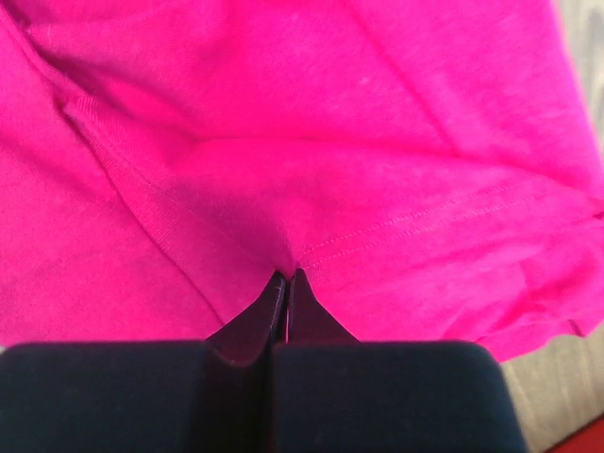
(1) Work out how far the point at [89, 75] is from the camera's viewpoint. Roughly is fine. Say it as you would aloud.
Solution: one hundred fifteen millimetres
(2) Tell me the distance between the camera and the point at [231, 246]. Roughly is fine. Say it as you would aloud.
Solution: one hundred forty-eight millimetres
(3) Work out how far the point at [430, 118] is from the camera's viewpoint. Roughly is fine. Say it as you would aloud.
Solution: one hundred fifty-four millimetres
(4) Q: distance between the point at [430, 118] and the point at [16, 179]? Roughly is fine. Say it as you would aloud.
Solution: one hundred fifty-two millimetres
